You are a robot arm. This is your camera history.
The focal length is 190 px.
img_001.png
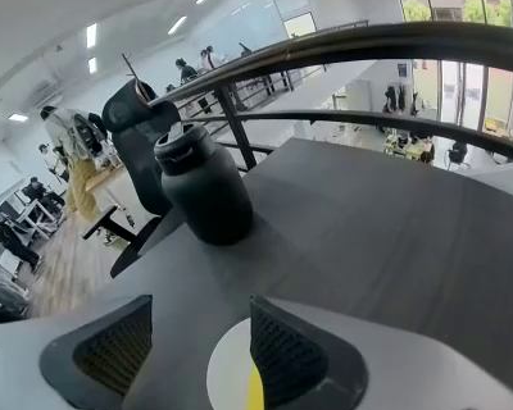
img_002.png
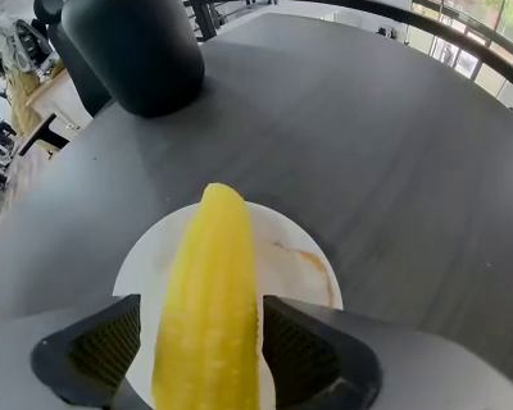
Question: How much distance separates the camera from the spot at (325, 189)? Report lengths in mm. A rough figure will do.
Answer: About 172 millimetres

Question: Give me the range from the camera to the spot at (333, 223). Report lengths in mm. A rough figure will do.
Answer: About 159 millimetres

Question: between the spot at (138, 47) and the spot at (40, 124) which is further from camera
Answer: The spot at (40, 124)

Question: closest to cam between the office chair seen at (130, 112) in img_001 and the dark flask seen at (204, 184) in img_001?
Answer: The dark flask

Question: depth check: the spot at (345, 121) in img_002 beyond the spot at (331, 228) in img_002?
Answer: Yes

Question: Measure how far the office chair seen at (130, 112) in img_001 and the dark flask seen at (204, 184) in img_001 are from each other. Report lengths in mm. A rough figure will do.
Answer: About 664 millimetres

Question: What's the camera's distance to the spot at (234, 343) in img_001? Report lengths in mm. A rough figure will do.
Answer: About 252 millimetres

